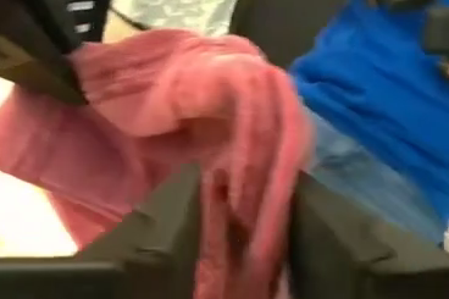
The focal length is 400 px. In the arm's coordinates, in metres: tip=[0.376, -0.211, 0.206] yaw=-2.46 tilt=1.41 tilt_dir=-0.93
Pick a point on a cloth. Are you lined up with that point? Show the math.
Cloth: at (187, 110)
Going straight down, the gripper lands at: (249, 182)
Error right in the picture ≈ -0.021 m
Error up in the picture ≈ 0.011 m
Picture right, in the arm's axes = (cos(yaw), sin(yaw)) = (cos(-2.46), sin(-2.46)) = (-0.777, -0.630)
Picture up, in the arm's axes = (-sin(yaw), cos(yaw)) = (0.630, -0.777)
Move = error right * picture right + error up * picture up = -0.021 * (-0.777, -0.630) + 0.011 * (0.630, -0.777) = (0.023, 0.005) m
New position = tip + move = (0.376, -0.211) + (0.023, 0.005) = (0.399, -0.206) m
Distance to move = sqrt(0.023^2 + 0.005^2) = 0.024 m
Lined up (within 0.02 m)? 0.024 >= 0.02, so no
